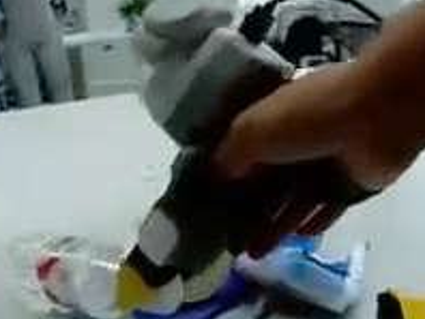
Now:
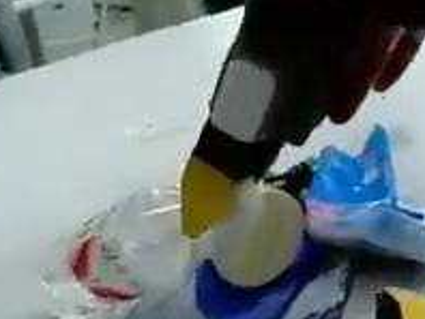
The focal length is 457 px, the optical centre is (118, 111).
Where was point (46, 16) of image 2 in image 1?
[93, 54]
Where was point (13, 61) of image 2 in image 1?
[55, 91]
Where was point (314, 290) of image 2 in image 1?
[232, 315]
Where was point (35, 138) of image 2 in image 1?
[48, 163]
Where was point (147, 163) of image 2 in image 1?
[134, 198]
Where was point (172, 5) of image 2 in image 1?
hidden
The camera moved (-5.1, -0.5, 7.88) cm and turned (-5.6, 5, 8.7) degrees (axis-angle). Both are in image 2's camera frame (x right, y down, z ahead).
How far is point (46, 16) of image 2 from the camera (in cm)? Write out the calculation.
Match in image 1: (93, 54)
Lens distortion: small
Corrected for the turn = (93, 54) rotated by (5.6, -5, -8.7) degrees = (40, 15)
Parallax in x = 40 − 46 = -6 px, too small to triangulate
Depth by eye ≈ 314.1 cm
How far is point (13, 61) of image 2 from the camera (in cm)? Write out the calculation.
Match in image 1: (55, 91)
Lens distortion: small
Corrected for the turn = (55, 91) rotated by (5.6, -5, -8.7) degrees = (7, 58)
Parallax in x = 7 − 13 = -6 px, too small to triangulate
Depth by eye ≈ 277.4 cm
